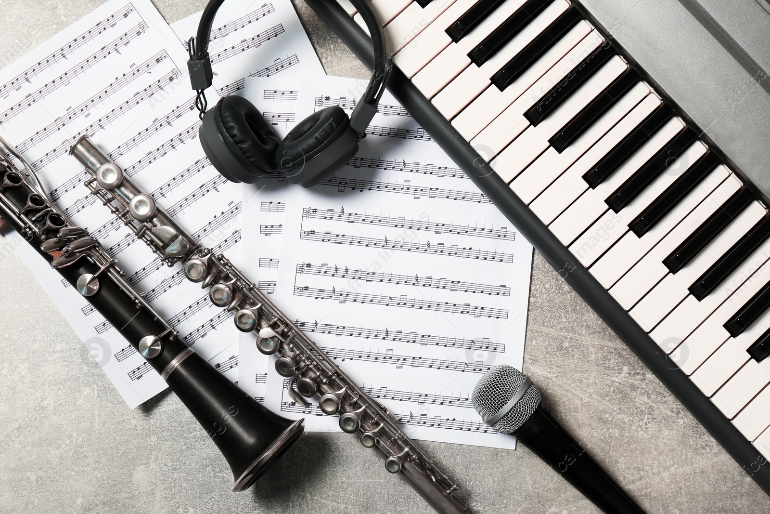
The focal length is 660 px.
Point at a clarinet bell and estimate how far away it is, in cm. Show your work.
Pixel: (238, 423)
Edges: (179, 366), (274, 462)
Size in the image = sqrt((274 - 179)^2 + (462 - 366)^2) = 135 px
True size: about 10.8 cm
Depth = focal length * true size / size in the image = 660 * 10.8 / 135 = 52.8 cm
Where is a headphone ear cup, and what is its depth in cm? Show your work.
Pixel: (317, 147)
Edges: (285, 174), (350, 119)
Size in the image = sqrt((350 - 285)^2 + (174 - 119)^2) = 85 px
True size: about 6.8 cm
Depth = focal length * true size / size in the image = 660 * 6.8 / 85 = 52.8 cm
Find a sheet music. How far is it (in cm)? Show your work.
Pixel: (401, 274)
Edges: (337, 77), (456, 441)
Size in the image = sqrt((456 - 337)^2 + (441 - 77)^2) = 383 px
True size: about 33.7 cm
Depth = focal length * true size / size in the image = 660 * 33.7 / 383 = 58.1 cm
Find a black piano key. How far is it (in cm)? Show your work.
Pixel: (650, 170)
Edges: (610, 208), (694, 131)
Size in the image = sqrt((694 - 610)^2 + (208 - 131)^2) = 114 px
True size: about 8.2 cm
Depth = focal length * true size / size in the image = 660 * 8.2 / 114 = 47.5 cm
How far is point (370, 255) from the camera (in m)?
0.58
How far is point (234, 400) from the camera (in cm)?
53.1
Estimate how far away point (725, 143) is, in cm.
46.3
